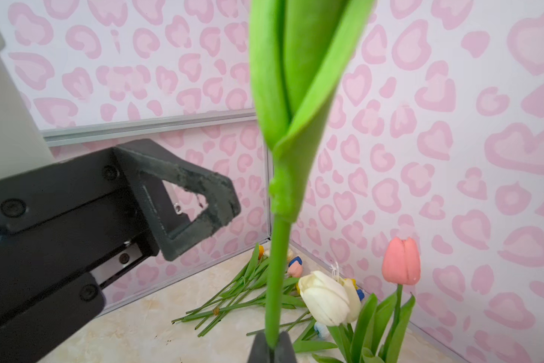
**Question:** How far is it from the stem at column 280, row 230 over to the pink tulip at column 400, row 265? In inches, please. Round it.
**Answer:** 9

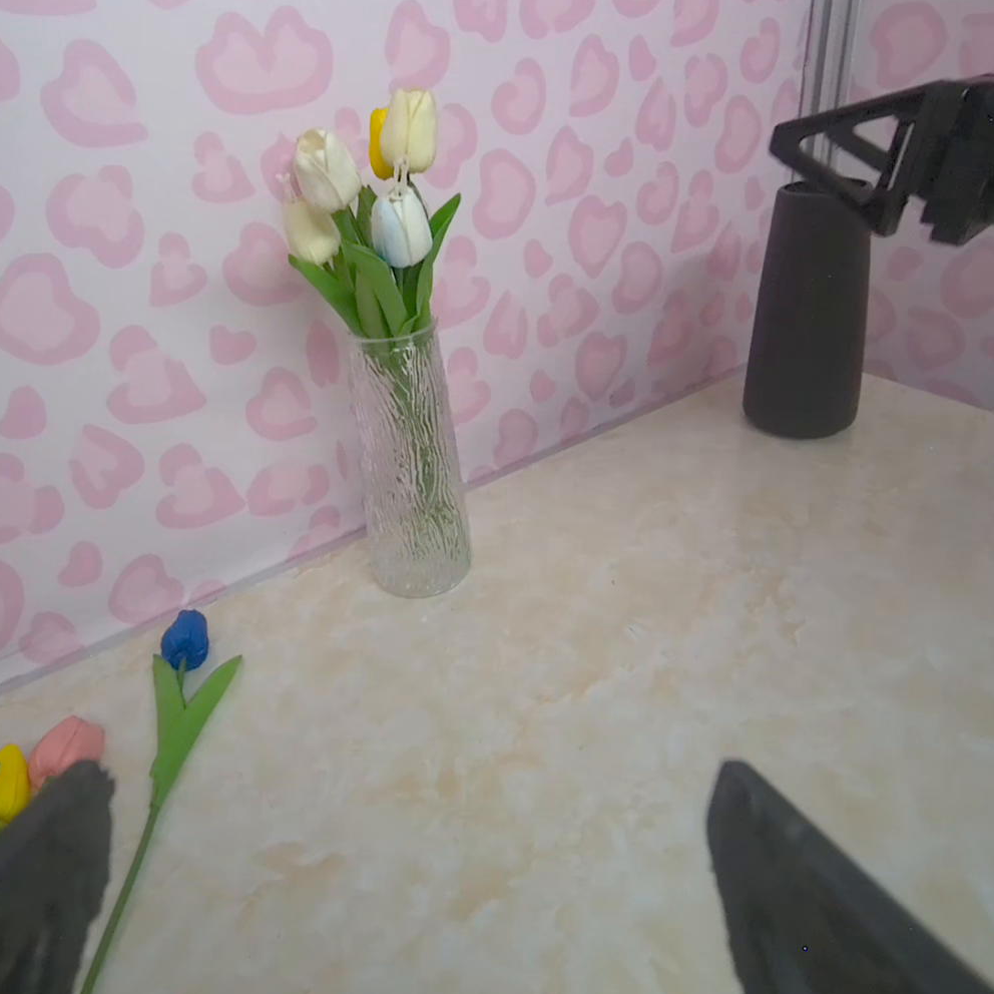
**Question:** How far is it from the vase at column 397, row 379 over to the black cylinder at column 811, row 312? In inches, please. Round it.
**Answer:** 16

